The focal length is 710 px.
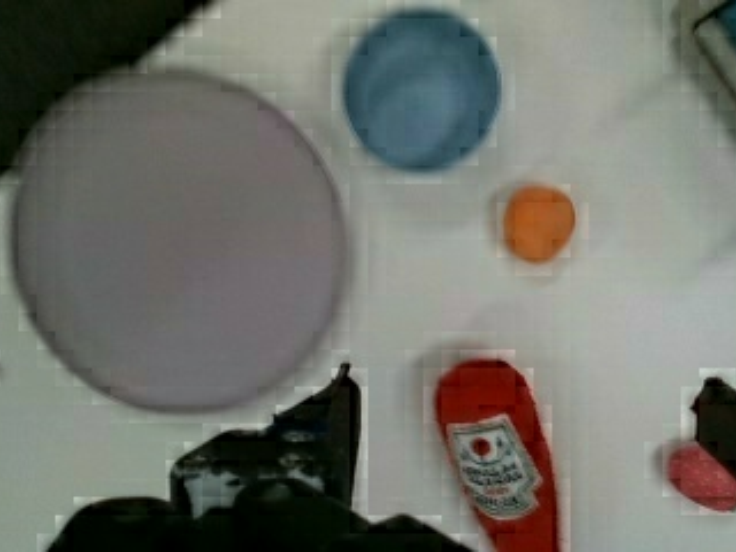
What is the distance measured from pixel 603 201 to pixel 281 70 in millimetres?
259

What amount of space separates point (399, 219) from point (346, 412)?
0.40m

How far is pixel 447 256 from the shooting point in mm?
528

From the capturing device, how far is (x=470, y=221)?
1.731ft

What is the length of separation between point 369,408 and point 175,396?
0.14m

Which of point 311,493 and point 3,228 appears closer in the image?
point 311,493

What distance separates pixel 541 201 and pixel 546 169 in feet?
0.10

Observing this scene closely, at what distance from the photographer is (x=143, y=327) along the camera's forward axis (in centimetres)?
51.8

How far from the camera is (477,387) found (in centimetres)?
50.0

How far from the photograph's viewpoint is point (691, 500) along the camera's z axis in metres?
0.52

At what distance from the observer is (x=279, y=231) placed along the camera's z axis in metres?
0.52

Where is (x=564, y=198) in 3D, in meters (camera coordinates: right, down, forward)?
(0.143, -0.056, 0.512)

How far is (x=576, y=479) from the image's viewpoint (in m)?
0.53

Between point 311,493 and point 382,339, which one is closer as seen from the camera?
point 311,493

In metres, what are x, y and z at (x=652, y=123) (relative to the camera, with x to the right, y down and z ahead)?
(0.212, -0.114, 0.525)

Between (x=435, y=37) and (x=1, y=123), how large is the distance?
0.86 metres

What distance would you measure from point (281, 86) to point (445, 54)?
0.400ft

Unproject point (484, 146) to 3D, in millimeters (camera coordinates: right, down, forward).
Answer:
(87, -97, 527)

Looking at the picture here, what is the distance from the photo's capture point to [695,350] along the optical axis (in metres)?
0.53

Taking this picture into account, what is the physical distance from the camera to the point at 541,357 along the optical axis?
0.53 metres
